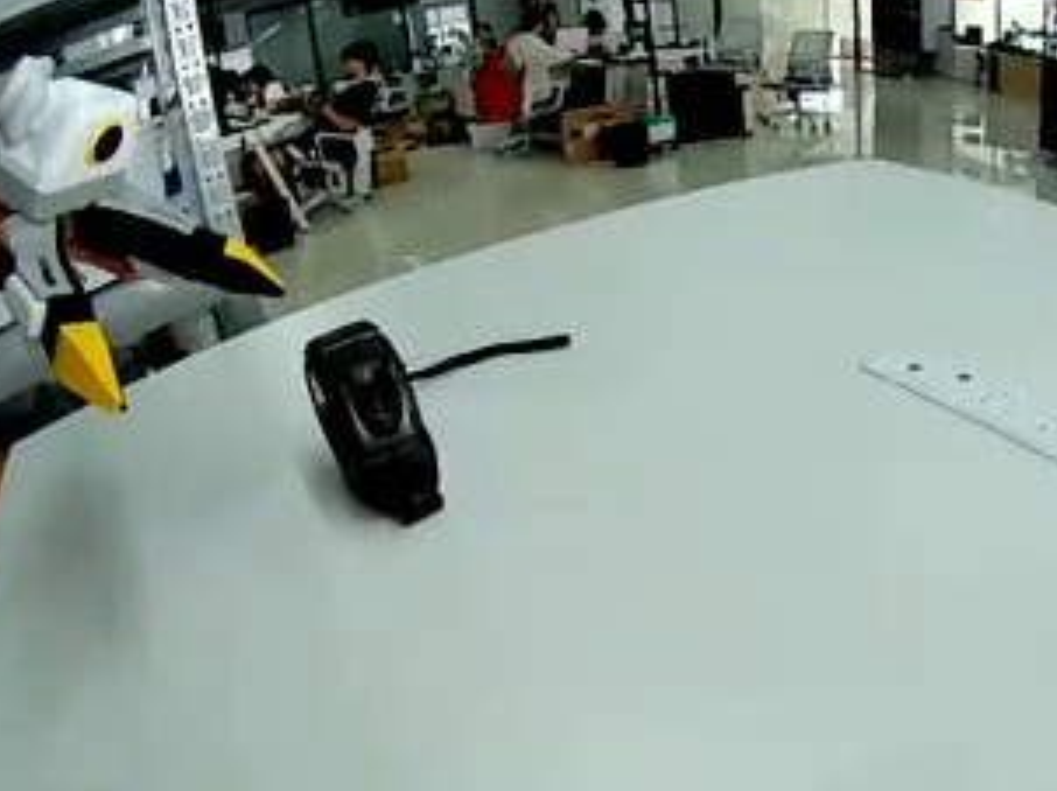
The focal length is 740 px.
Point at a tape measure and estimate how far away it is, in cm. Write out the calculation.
Pixel: (372, 425)
Edges: (338, 331), (408, 518)
Apparent size = sqrt((408 - 338)^2 + (518 - 331)^2) = 200 px
Actual size: about 10.2 cm
Depth = focal length * actual size / apparent size = 740 * 10.2 / 200 = 37.7 cm
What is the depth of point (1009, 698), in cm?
24.3
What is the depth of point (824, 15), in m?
5.059
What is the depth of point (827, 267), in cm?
61.7
